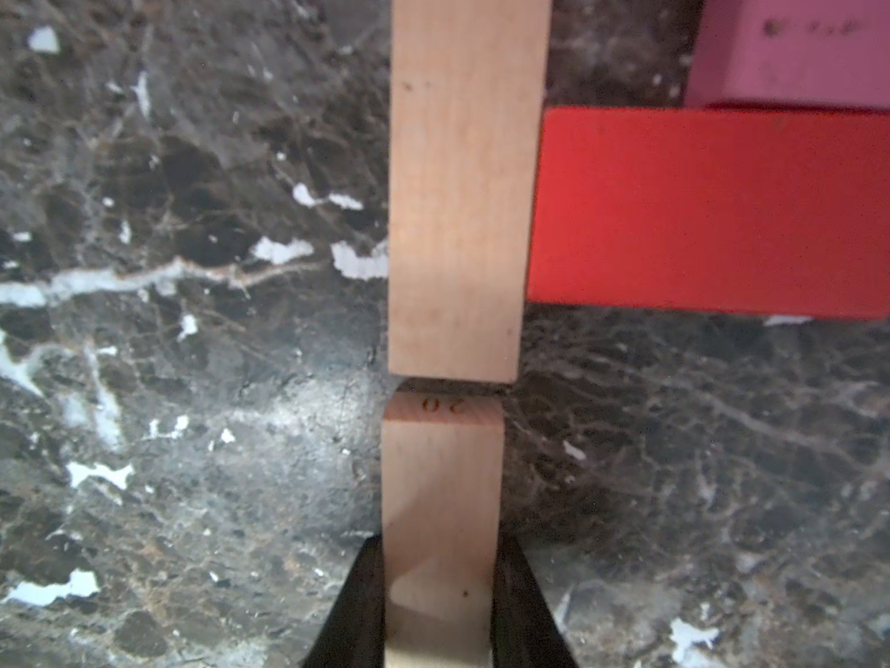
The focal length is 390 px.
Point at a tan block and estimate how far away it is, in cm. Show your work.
Pixel: (459, 173)
Edges: (389, 177), (534, 180)
Apparent size = √((534 - 389)² + (180 - 177)²) = 145 px
Actual size ≈ 2.4 cm
Depth = focal length · actual size / apparent size = 390 · 2.4 / 145 = 6.5 cm
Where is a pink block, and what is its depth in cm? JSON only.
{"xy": [825, 37], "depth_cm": 5.7}
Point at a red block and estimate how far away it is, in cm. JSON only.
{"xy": [724, 215], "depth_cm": 6.3}
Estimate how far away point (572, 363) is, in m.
0.086
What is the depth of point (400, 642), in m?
0.088
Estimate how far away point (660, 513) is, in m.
0.092
